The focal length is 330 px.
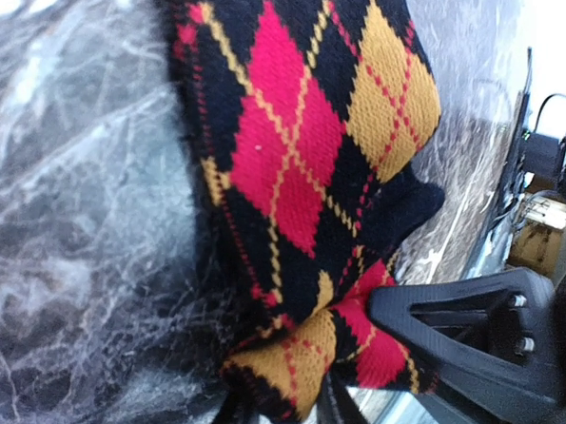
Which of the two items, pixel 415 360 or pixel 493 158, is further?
pixel 493 158

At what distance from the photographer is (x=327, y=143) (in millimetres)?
75

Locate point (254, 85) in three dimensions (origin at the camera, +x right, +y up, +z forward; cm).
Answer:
(-0.5, 2.5, 6.0)

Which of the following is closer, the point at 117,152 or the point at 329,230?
the point at 117,152

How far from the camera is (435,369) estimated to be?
0.093 metres

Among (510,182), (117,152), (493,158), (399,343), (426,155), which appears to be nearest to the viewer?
(117,152)

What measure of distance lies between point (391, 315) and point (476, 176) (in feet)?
0.594

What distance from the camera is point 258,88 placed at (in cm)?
6.1

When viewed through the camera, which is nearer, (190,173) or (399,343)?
(190,173)

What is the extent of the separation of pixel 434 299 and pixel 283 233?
7.4 cm

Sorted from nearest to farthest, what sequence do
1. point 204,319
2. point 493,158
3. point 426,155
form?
point 204,319
point 426,155
point 493,158

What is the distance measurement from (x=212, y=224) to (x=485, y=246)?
42.9 cm

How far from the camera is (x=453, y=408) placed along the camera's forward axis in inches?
3.67

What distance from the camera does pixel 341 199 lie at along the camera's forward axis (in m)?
0.086

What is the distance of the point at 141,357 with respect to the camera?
64 millimetres

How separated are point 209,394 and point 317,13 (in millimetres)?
104

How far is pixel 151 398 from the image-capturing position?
0.228 ft

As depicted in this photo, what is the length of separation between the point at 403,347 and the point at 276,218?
0.216 ft

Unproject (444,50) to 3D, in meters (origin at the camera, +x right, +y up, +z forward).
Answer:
(0.076, 0.076, 0.128)

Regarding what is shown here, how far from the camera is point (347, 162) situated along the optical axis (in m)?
0.082

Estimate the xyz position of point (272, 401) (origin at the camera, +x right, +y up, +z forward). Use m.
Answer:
(-0.002, -0.047, 0.071)

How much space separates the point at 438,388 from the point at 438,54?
137mm

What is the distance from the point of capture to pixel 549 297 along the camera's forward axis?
10.7cm
